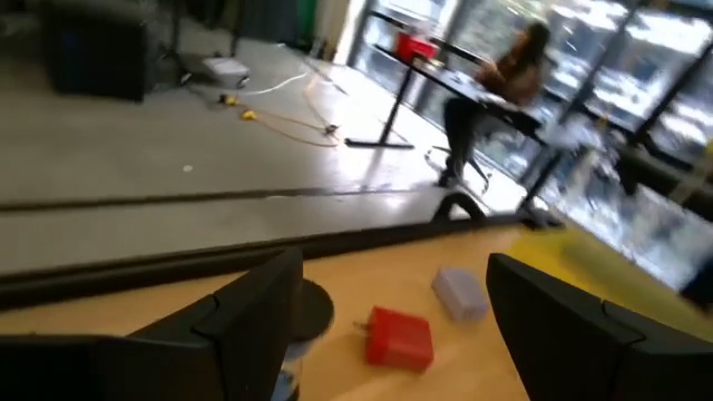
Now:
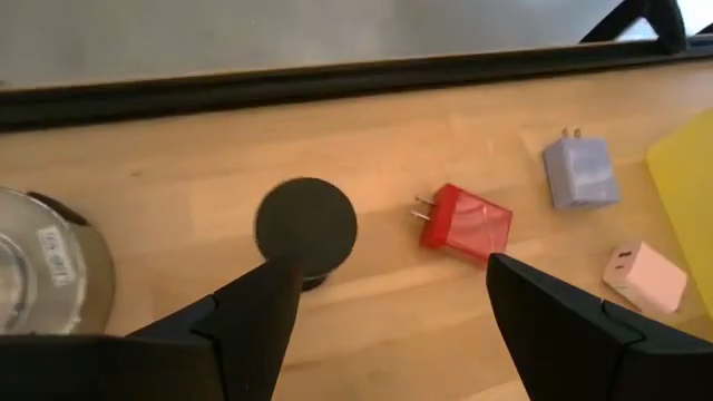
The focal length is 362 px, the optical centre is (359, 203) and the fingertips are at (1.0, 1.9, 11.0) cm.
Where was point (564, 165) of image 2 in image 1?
[449, 288]
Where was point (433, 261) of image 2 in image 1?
[380, 375]
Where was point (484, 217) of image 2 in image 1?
[409, 328]
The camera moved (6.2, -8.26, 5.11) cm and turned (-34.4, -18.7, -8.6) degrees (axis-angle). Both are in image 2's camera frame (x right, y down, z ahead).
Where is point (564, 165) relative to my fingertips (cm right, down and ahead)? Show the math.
Match in image 1: (449, 288)
Lens distortion: small
With the camera's turn undone = (449, 288) rotated by (34.4, 18.7, 8.6) degrees = (601, 83)
Parallax in y = 83 − 165 = -82 px
Pixels from centre = 83 − 203 = -120 px
Depth = (focal length × move down − pixels from centre × move ahead) / parallax = (362 × (-8.26) − (-120) × 5.11) / (-82) = (-2990.12 − (-613.2)) / (-82) = -2376.92 / (-82) = 29.0 cm
Right of the camera ≈ 16.6 cm
Down from the camera ≈ -3.1 cm
From the fingertips = (right, down, depth) − fingertips = (16.6, -3.1, 29.0) − (1.0, 1.9, 11.0) = (15.6, -5.0, 18.0) cm
Between the fingers? no
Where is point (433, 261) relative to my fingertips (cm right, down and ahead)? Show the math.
Match in image 1: (380, 375)
Lens distortion: small
With the camera's turn undone = (380, 375) rotated by (34.4, 18.7, 8.6) degrees = (491, 158)
Parallax in y = 158 − 261 = -103 px
Pixels from centre = 158 − 203 = -45 px
Depth = (focal length × move down − pixels from centre × move ahead) / parallax = (362 × (-8.26) − (-45) × 5.11) / (-103) = (-2990.12 − (-229.95)) / (-103) = -2760.17 / (-103) = 26.8 cm
Right of the camera = (x − centre x) × depth / focal length = (433 − 359) × 26.8 / 362 = 5.5 cm
Down from the camera = (y − centre y) × depth / focal length = (261 − 203) × 26.8 / 362 = 4.3 cm
From the fingertips = (right, down, depth) − fingertips = (5.5, 4.3, 26.8) − (1.0, 1.9, 11.0) = (4.5, 2.4, 15.8) cm
Between the fingers? no
